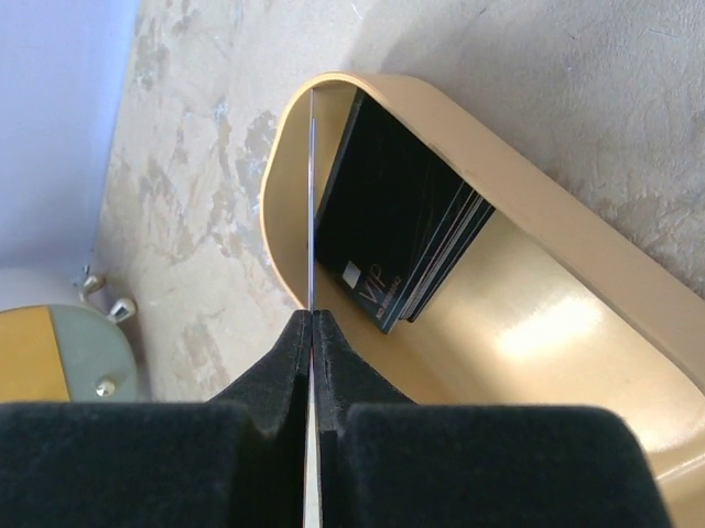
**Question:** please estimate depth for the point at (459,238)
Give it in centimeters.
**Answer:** Somewhere near 18 centimeters.

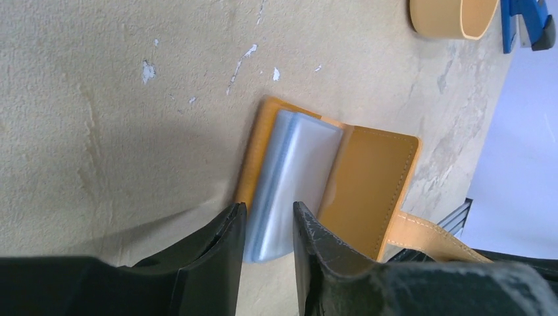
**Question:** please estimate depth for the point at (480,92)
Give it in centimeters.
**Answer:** Somewhere near 47 centimeters.

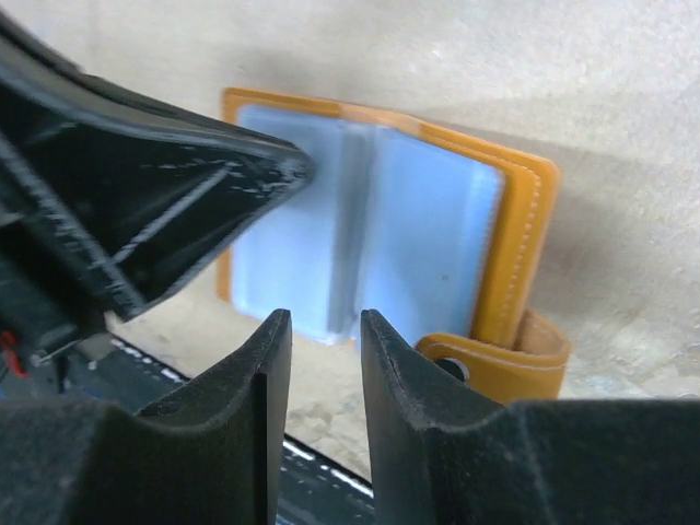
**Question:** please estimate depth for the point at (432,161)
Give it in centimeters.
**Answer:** Somewhere near 15 centimeters.

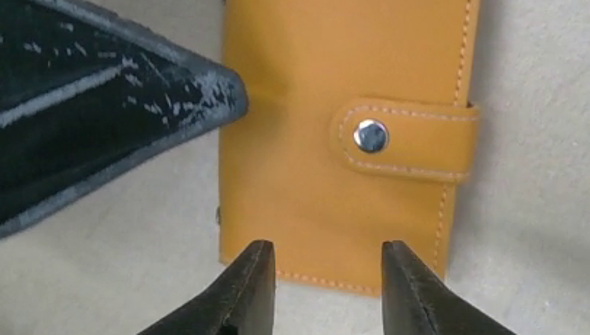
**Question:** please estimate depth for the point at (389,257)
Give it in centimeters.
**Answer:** Somewhere near 13 centimeters.

